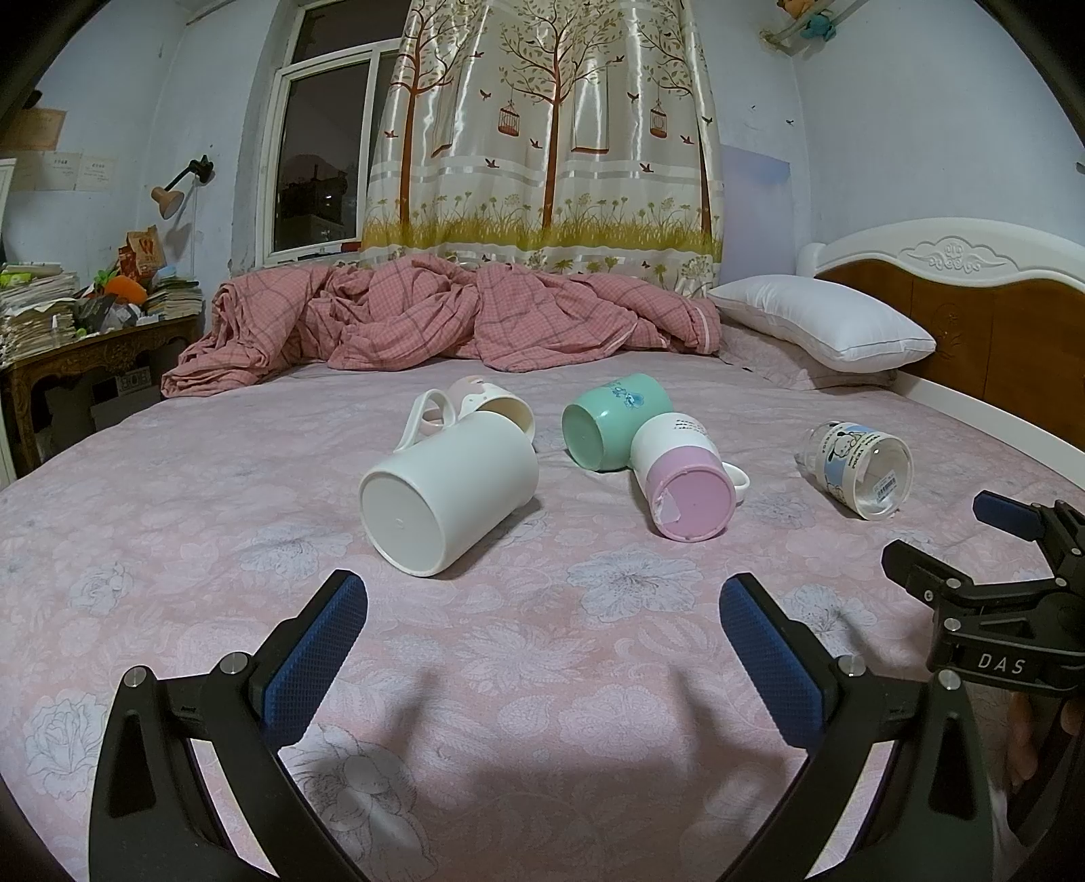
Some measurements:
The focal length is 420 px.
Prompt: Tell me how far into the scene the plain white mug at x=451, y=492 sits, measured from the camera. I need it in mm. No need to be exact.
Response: Approx. 236mm

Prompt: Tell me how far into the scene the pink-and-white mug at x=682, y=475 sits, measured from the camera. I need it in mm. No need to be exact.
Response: Approx. 279mm

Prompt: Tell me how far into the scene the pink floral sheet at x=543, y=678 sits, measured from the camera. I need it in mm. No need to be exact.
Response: Approx. 171mm

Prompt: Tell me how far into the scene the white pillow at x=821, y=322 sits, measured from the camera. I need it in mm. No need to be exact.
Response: Approx. 745mm

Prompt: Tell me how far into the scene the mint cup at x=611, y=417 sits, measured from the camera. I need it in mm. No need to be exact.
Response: Approx. 388mm

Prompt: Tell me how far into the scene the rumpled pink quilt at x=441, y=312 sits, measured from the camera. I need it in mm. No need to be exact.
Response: Approx. 968mm

